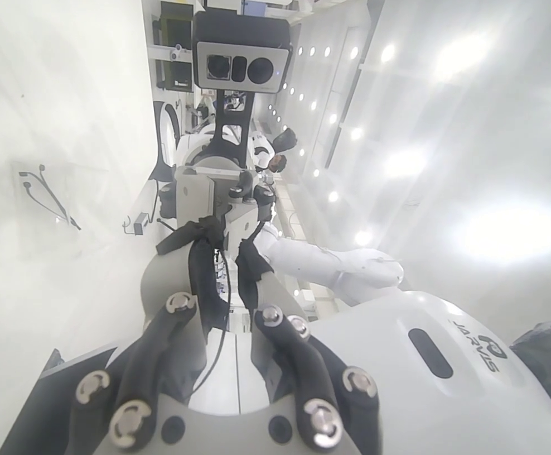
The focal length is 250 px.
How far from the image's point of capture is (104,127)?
1.157ft

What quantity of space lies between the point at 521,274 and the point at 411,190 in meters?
1.789

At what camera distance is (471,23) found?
4.133 metres

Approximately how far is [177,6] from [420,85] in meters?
3.825

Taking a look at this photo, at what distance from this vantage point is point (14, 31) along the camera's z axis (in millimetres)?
193

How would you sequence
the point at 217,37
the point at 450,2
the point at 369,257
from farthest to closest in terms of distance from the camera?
the point at 450,2 > the point at 369,257 > the point at 217,37

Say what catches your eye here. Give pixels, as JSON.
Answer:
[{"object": "thin black strand", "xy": [221, 342]}]

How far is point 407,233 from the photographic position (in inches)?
183.44

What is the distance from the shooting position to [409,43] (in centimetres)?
481.1

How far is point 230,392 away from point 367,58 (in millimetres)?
6424

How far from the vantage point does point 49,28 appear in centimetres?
23.7

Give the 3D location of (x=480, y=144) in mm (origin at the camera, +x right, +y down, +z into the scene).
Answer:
(2623, -1033, 3956)

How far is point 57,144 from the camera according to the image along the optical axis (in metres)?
0.244

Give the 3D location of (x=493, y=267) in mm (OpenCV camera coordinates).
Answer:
(2731, 562, 3716)

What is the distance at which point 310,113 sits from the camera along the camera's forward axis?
6.485 m

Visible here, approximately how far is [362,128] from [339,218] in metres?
1.804

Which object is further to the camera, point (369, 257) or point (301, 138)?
point (301, 138)

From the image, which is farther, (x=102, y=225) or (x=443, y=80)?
(x=443, y=80)
